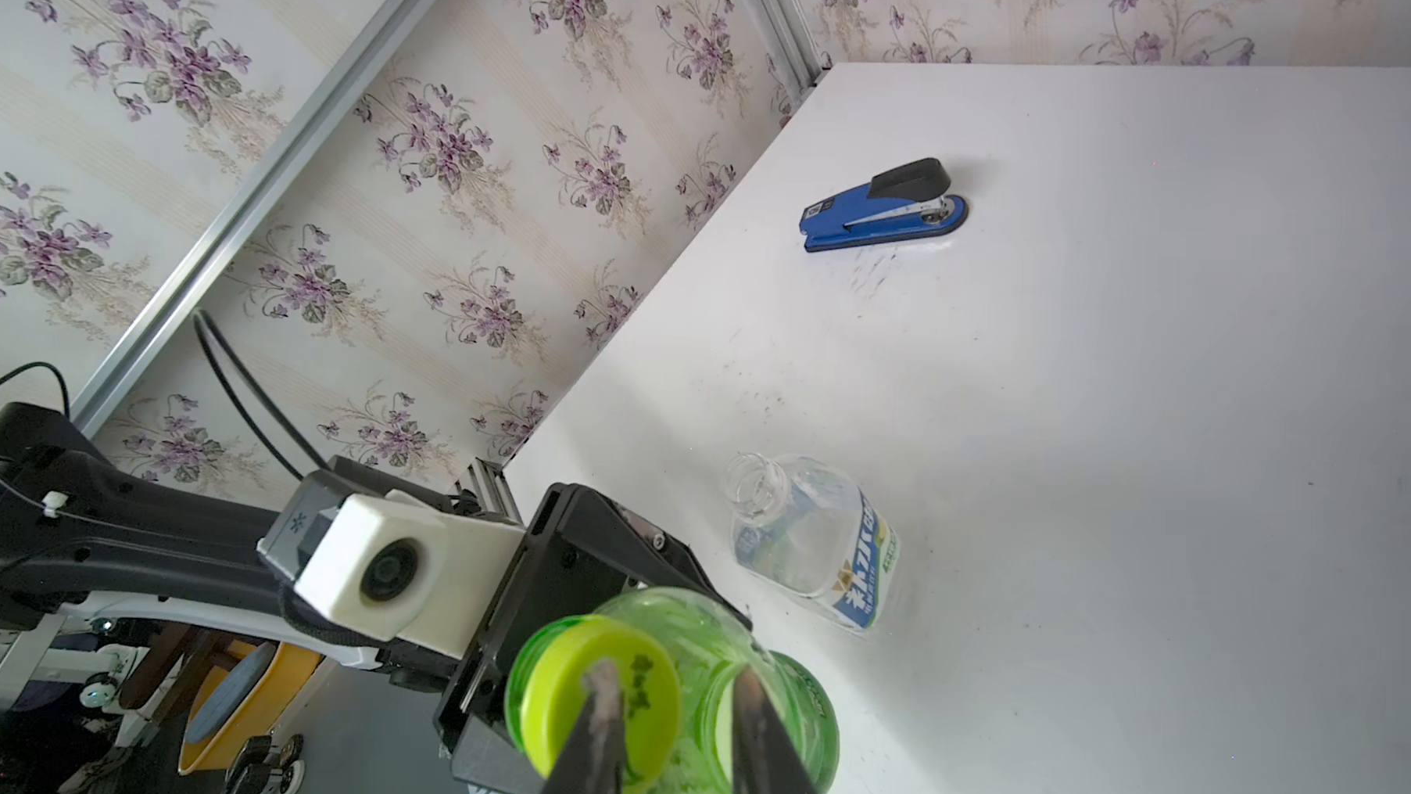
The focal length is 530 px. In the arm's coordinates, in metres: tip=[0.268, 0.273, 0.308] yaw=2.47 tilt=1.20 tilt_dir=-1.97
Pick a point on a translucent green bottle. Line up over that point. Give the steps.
Translucent green bottle: at (653, 646)
Spot straight below the gripper: (982, 791)
Gap right in the image ≈ -0.007 m
Gap up in the image ≈ 0.010 m
Image right, in the arm's axes = (cos(yaw), sin(yaw)) = (cos(2.47), sin(2.47)) = (-0.783, 0.622)
Image up, in the arm's axes = (-sin(yaw), cos(yaw)) = (-0.622, -0.783)
Move = gap right × image right + gap up × image up = -0.007 × (-0.783, 0.622) + 0.010 × (-0.622, -0.783) = (-0.001, -0.012) m
Target = tip + move = (0.268, 0.273) + (-0.001, -0.012) = (0.267, 0.261) m
Length of the move = √((-0.001)² + (-0.012)²) = 0.012 m
Lined up before moving (within 0.02 m)? 0.012 < 0.02, so yes
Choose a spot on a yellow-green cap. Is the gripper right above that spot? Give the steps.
Yellow-green cap: at (595, 640)
Spot straight below the gripper: (982, 791)
Gap right in the image ≈ -0.011 m
Gap up in the image ≈ 0.009 m
Image right, in the arm's axes = (cos(yaw), sin(yaw)) = (cos(2.47), sin(2.47)) = (-0.783, 0.622)
Image up, in the arm's axes = (-sin(yaw), cos(yaw)) = (-0.622, -0.783)
Move = gap right × image right + gap up × image up = -0.011 × (-0.783, 0.622) + 0.009 × (-0.622, -0.783) = (0.003, -0.014) m
Target = tip + move = (0.268, 0.273) + (0.003, -0.014) = (0.271, 0.259) m
Length of the move = √(0.003² + (-0.014)²) = 0.014 m
Lined up (within 0.02 m)? 0.014 < 0.02, so yes
